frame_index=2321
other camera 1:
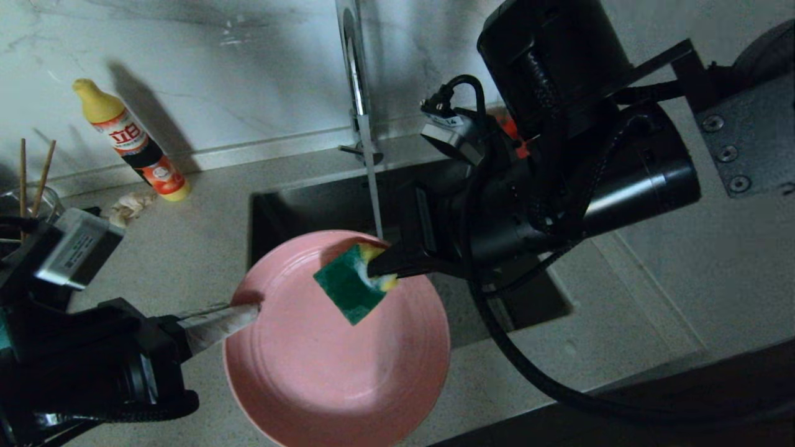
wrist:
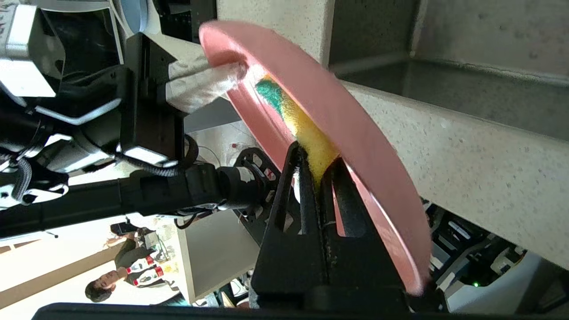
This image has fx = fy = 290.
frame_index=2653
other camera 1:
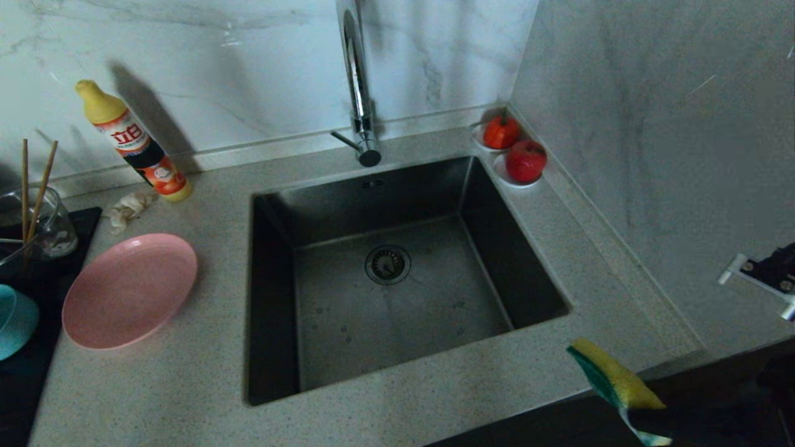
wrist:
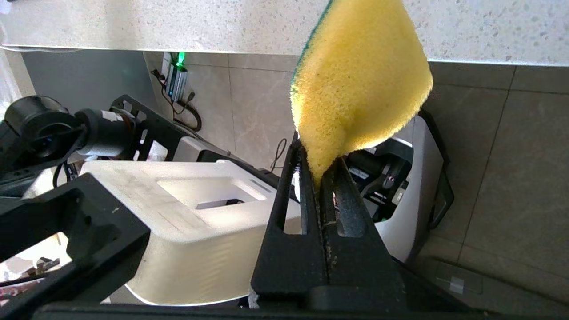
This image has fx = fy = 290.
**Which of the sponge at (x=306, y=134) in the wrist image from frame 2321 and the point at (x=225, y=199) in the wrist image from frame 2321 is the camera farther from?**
The point at (x=225, y=199) in the wrist image from frame 2321.

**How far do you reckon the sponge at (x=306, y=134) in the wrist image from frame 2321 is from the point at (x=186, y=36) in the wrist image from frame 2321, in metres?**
Approx. 0.65 metres.

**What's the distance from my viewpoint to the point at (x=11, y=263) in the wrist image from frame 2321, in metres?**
Approx. 2.82 metres.

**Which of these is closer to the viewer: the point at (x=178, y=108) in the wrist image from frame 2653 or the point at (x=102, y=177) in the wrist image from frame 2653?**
The point at (x=102, y=177) in the wrist image from frame 2653.

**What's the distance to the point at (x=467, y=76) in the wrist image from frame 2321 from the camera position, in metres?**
Approx. 0.44 metres.

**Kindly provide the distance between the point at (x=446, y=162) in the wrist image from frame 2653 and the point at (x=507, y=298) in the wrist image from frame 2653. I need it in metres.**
Approx. 0.56 metres.

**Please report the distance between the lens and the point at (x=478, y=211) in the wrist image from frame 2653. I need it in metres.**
Approx. 1.03 metres.

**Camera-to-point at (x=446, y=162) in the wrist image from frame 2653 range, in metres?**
Approx. 0.86 metres.

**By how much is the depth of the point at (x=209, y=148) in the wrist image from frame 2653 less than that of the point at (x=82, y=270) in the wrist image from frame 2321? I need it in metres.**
2.51 metres.

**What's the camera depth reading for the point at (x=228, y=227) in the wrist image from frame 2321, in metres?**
Approx. 1.95 metres.

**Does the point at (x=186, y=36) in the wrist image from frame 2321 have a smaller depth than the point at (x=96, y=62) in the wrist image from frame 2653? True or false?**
True.

